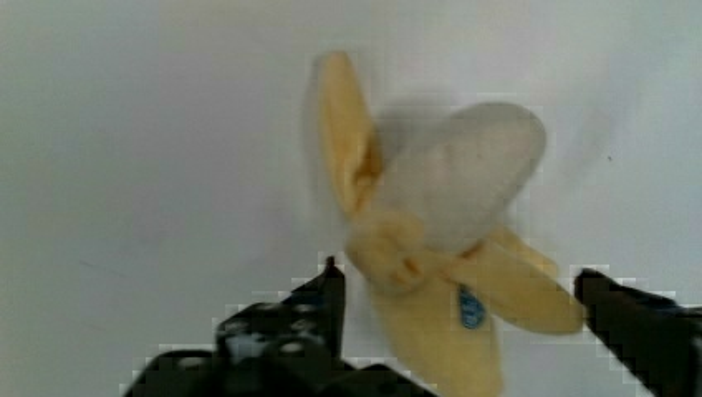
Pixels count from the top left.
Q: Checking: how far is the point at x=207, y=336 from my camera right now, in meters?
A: 0.180 meters or so.
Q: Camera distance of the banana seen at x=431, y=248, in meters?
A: I'd estimate 0.165 meters.
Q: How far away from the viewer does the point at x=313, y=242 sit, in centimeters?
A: Close to 18.1 centimeters.
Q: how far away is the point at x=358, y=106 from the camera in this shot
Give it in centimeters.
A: Roughly 17.3 centimeters.
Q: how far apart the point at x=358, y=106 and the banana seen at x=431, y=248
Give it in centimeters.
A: 5.3 centimeters or so.
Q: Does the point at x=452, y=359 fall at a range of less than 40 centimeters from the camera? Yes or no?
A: yes
